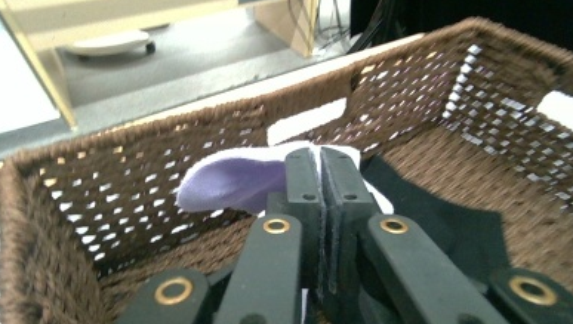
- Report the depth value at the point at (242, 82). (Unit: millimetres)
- around 1550 millimetres
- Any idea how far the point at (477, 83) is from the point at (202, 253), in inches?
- around 12.0 inches
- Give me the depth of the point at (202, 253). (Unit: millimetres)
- around 250 millimetres
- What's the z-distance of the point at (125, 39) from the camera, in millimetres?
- around 1625 millimetres
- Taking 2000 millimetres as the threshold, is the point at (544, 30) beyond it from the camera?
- no
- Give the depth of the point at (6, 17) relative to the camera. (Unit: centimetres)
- around 98.3 centimetres
